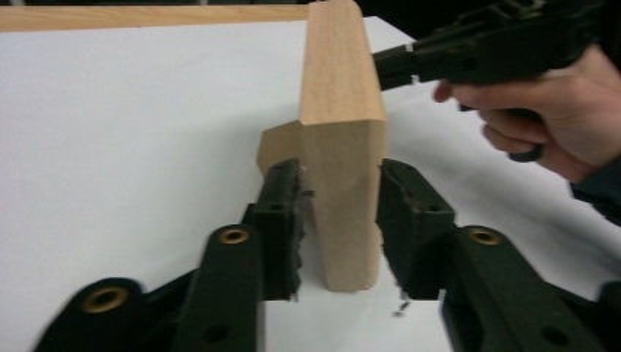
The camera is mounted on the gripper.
Query: What distance is there between the surface at column 50, row 232 and the surface at column 363, row 162?
Result: Around 17.1 cm.
Query: Of the surface at column 363, row 162 and the surface at column 394, row 101, which one is farther from the camera?
Result: The surface at column 394, row 101.
Query: Along the viewing direction, how far away is the surface at column 185, row 204?
Result: Around 20.1 cm.
Query: i need the depth for the surface at column 444, row 118
Result: Around 37.4 cm.
Query: What distance is the surface at column 457, row 239 from the camera at?
Result: Around 7.0 cm.
Query: Looking at this photo, is the surface at column 44, row 25 or the surface at column 50, row 232 farther from where the picture was taken?
Result: The surface at column 44, row 25.
Query: what is distance between the surface at column 44, row 25 and the surface at column 394, row 101
Result: Around 35.8 cm.
